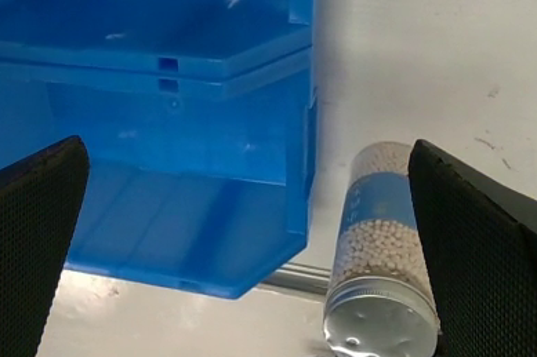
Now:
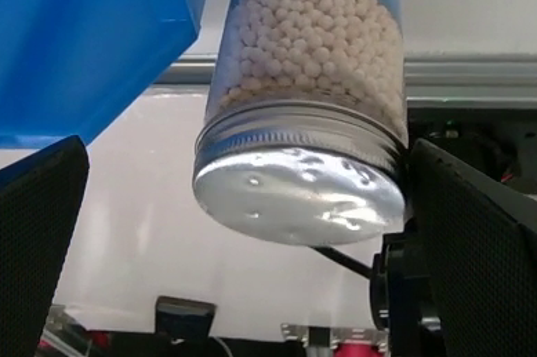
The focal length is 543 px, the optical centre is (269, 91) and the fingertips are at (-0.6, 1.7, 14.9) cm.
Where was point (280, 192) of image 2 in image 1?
[369, 325]
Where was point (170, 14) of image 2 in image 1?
[295, 228]
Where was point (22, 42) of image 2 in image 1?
[200, 229]
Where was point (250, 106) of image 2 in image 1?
[359, 278]
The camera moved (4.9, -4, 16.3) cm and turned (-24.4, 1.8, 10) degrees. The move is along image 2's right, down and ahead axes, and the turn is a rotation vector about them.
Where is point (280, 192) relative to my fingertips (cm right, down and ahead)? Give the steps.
In image 1: (369, 325)
Lens distortion: small
Without the rotation = (369, 325) rotated by (24.4, -1.8, -10) degrees = (361, 64)
Parallax in y = 64 − 192 = -128 px
Pixels from centre = 64 − 91 = -27 px
Depth = (focal length × move down − pixels from centre × move ahead) ÷ parallax = (543 × (-4) − (-27) × 16.3) ÷ (-128) = (-2172 − (-440.1)) ÷ (-128) = -1731.9 ÷ (-128) = 13.5 cm
Right of the camera = (x − centre x) × depth ÷ focal length = (280 − 269) × 13.5 ÷ 543 = 0.3 cm
Down from the camera = (y − centre y) × depth ÷ focal length = (192 − 91) × 13.5 ÷ 543 = 2.5 cm
From the fingertips = (right, down, depth) − fingertips = (0.3, 2.5, 13.5) − (-0.6, 1.7, 14.9) = (0.9, 0.8, -1.4) cm
Would the fingertips close on that exact spot? yes
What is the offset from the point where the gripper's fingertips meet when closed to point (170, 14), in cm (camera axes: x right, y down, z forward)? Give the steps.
In image 1: (295, 228)
Lens distortion: small
Without the rotation = (295, 228) rotated by (24.4, -1.8, -10) degrees = (280, -11)
Parallax in x = 280 − 170 = 110 px
Pixels from centre = 280 − 269 = 11 px
Depth = (focal length × move right − pixels from centre × move ahead) ÷ parallax = (543 × 4.9 − 11 × 16.3) ÷ 110 = (2660.7 − 179.3) ÷ 110 = 2481.4 ÷ 110 = 22.6 cm
Right of the camera = (x − centre x) × depth ÷ focal length = (170 − 269) × 22.6 ÷ 543 = -4.1 cm
Down from the camera = (y − centre y) × depth ÷ focal length = (14 − 91) × 22.6 ÷ 543 = -3.2 cm
From the fingertips = (right, down, depth) − fingertips = (-4.1, -3.2, 22.6) − (-0.6, 1.7, 14.9) = (-3.5, -4.9, 7.7) cm
Would the fingertips close on that exact spot? no
